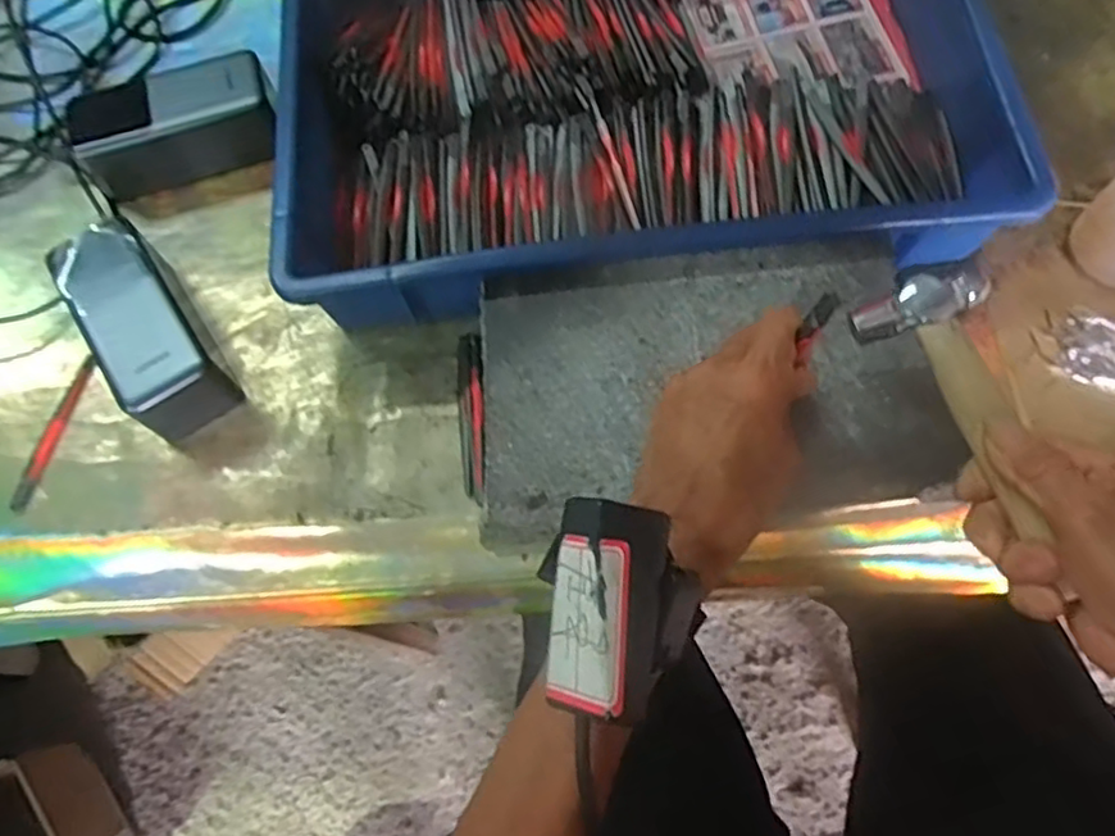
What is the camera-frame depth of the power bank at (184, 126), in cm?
51.2
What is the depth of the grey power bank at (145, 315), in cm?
45.8
